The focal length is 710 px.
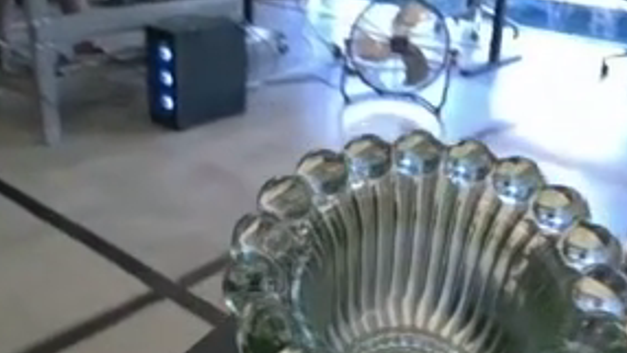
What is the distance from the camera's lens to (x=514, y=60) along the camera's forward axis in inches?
190.03

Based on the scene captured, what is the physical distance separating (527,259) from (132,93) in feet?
13.610

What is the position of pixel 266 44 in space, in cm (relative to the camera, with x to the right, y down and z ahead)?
(-28.5, -80.2, 437.6)

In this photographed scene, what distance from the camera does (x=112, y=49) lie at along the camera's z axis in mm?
3752

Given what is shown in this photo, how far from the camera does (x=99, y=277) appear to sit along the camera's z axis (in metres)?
2.294

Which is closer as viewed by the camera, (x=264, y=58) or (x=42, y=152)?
(x=42, y=152)

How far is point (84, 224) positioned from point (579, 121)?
2573 millimetres

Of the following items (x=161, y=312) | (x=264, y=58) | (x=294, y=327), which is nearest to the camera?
(x=294, y=327)

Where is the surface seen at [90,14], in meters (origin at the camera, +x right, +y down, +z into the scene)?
(-1.039, -0.758, 3.363)

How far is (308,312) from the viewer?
0.272ft

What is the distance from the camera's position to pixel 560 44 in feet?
15.986

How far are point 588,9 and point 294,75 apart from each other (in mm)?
2039

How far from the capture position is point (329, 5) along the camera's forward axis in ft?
18.727

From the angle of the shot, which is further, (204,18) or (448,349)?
(204,18)

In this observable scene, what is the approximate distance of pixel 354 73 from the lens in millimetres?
4060

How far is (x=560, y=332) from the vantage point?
76mm

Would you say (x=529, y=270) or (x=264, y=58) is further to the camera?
(x=264, y=58)

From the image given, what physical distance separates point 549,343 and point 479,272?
0.039 ft

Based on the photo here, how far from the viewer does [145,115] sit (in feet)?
12.266

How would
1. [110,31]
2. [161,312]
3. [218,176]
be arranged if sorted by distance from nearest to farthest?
[161,312] < [218,176] < [110,31]

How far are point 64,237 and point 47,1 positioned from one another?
4.273ft

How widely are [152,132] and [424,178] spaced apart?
3.514 m

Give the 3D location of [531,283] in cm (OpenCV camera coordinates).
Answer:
(2.5, 1.2, 8.2)
